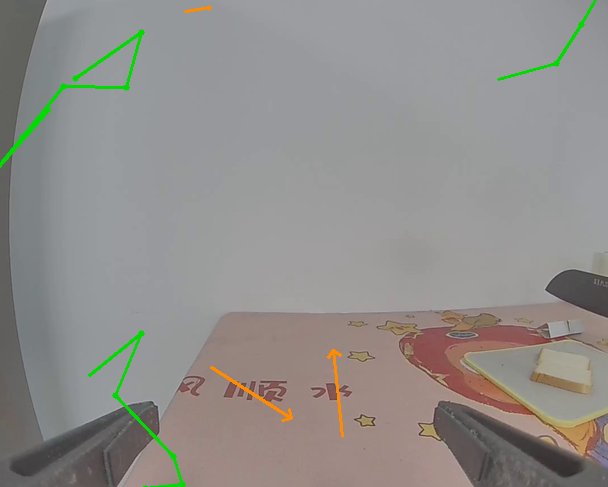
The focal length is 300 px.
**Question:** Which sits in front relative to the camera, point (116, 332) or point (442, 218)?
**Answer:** point (116, 332)

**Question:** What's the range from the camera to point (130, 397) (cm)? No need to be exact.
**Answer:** 57

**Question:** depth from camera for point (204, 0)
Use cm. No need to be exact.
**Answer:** 59

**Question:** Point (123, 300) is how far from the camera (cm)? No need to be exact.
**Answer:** 58

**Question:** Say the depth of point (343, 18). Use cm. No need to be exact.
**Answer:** 63

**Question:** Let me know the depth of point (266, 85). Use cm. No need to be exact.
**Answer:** 61

